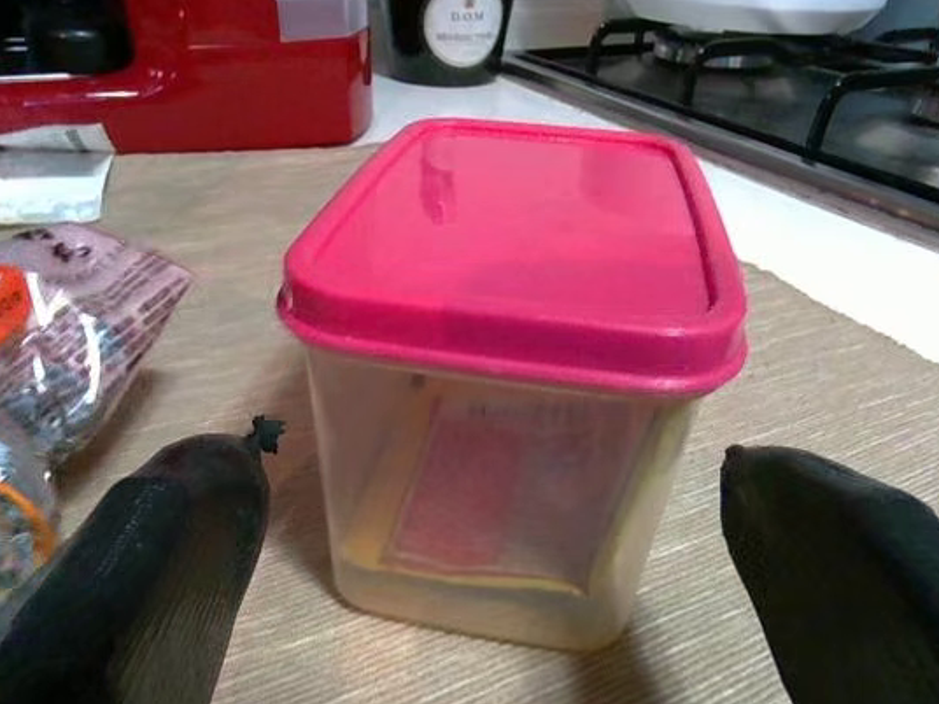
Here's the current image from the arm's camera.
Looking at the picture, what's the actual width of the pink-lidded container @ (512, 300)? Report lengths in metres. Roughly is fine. 0.05 metres
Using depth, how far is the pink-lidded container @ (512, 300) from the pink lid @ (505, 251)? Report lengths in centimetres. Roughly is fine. 2 centimetres
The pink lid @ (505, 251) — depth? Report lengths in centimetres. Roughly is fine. 11 centimetres
